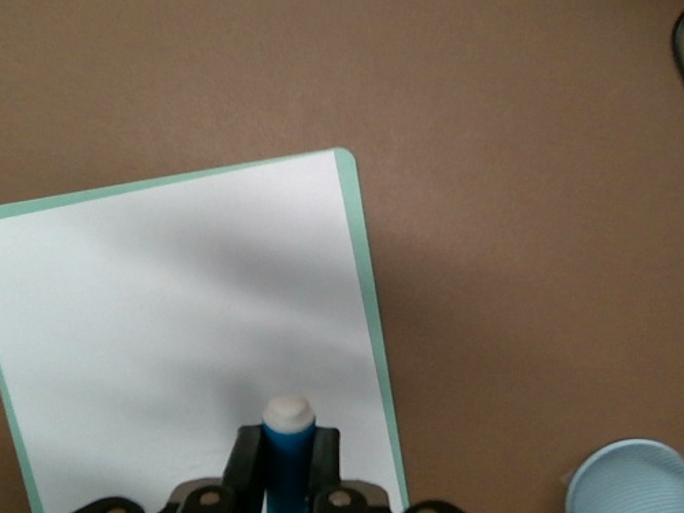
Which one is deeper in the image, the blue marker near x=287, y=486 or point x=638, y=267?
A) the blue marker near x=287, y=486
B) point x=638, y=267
B
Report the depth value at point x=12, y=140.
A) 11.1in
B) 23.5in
A
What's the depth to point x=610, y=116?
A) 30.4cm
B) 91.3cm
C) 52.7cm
A
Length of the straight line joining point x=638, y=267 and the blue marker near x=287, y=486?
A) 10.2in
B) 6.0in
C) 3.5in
A
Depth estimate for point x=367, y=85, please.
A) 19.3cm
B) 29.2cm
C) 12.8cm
B
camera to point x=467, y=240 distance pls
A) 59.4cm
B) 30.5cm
B
